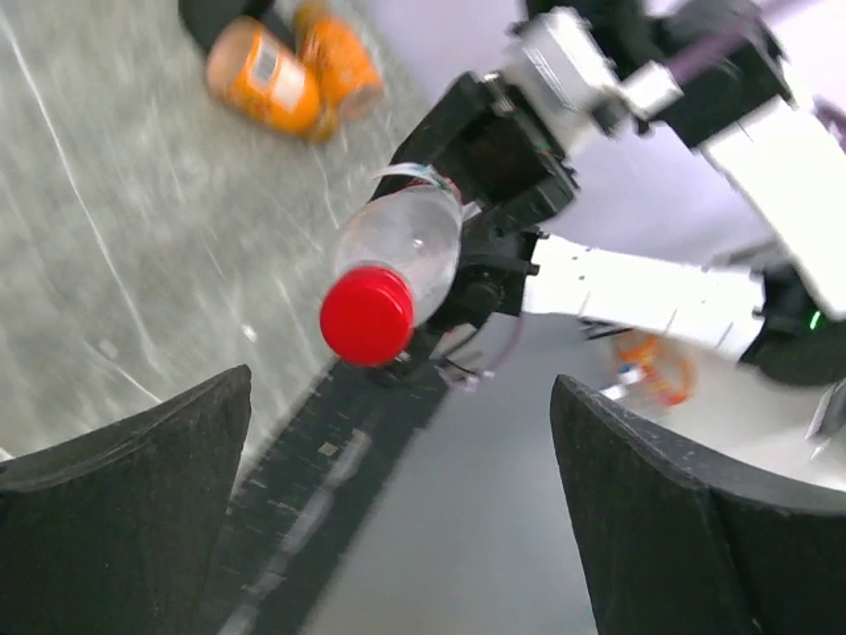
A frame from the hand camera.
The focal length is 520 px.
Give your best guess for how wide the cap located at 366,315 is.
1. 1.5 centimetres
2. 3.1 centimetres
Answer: 2
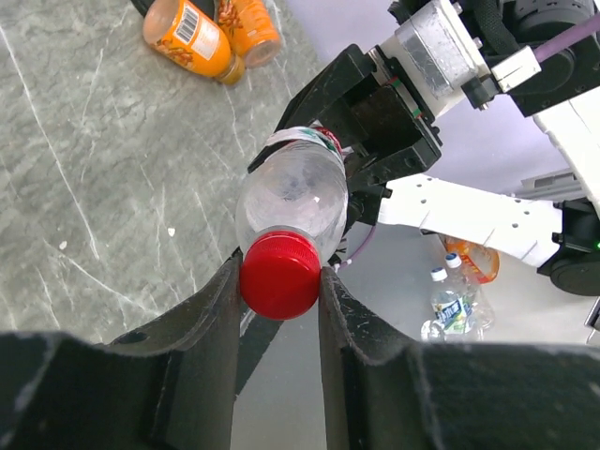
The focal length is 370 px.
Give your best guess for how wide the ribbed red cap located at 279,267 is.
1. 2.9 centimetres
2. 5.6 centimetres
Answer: 1
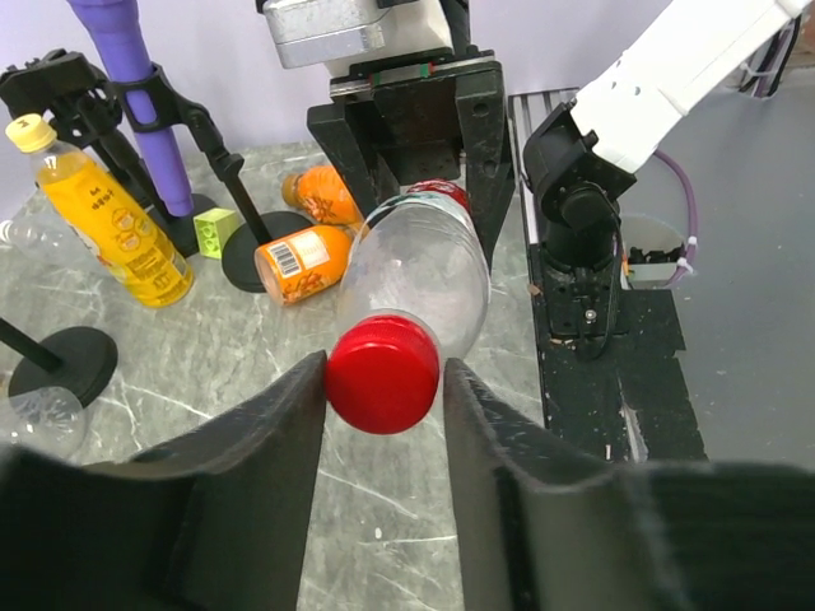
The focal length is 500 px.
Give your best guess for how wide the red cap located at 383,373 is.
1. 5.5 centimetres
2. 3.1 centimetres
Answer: 2
